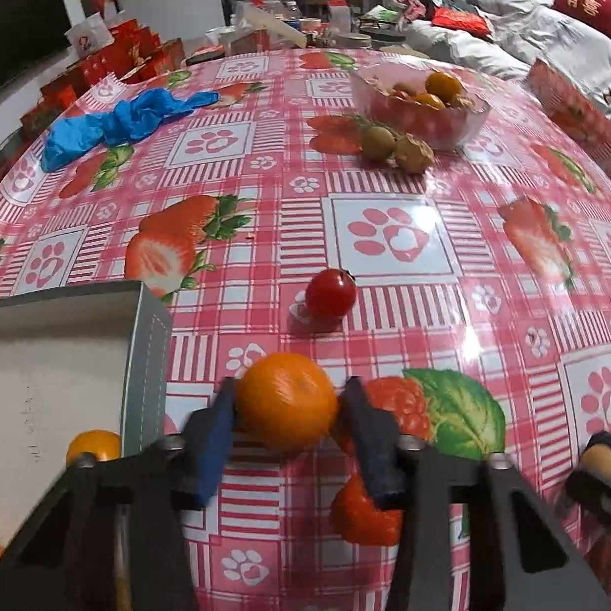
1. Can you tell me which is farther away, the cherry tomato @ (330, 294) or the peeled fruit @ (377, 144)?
peeled fruit
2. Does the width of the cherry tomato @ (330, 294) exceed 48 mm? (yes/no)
No.
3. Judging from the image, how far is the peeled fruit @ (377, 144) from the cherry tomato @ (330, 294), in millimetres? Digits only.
135
